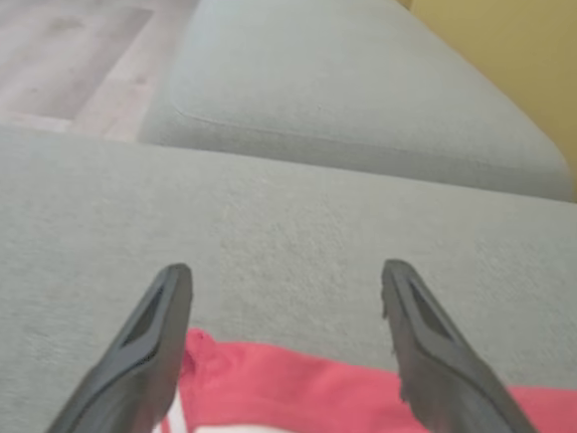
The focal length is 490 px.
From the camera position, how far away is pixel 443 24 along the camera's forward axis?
4.030 ft

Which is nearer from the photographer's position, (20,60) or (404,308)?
(404,308)

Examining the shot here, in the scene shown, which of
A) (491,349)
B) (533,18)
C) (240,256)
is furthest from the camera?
(533,18)

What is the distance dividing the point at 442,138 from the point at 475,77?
0.317 meters

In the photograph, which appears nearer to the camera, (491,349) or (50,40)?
(491,349)

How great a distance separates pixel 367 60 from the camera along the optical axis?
0.734m

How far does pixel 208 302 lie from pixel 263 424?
8.8 centimetres

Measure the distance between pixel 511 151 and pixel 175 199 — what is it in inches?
18.28

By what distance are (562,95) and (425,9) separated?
0.718 metres

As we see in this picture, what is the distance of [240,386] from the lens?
0.596 feet

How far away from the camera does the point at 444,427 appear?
7.5 cm

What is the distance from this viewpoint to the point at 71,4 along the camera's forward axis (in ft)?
6.845

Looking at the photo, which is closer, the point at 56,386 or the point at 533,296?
the point at 56,386

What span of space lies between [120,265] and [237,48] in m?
0.514

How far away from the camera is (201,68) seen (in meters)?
0.641

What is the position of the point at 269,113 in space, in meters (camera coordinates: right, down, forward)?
(-0.023, -0.119, 0.568)

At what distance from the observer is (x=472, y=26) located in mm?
1070

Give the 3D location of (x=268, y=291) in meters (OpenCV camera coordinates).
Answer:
(-0.011, 0.040, 0.261)

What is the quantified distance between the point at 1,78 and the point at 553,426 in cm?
153.8

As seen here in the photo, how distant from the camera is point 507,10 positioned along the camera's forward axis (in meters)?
0.937

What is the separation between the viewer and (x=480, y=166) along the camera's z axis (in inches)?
23.36

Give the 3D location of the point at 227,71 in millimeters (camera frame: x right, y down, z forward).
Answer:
(-78, -185, 627)

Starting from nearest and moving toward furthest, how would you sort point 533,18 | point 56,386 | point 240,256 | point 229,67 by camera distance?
point 56,386, point 240,256, point 229,67, point 533,18
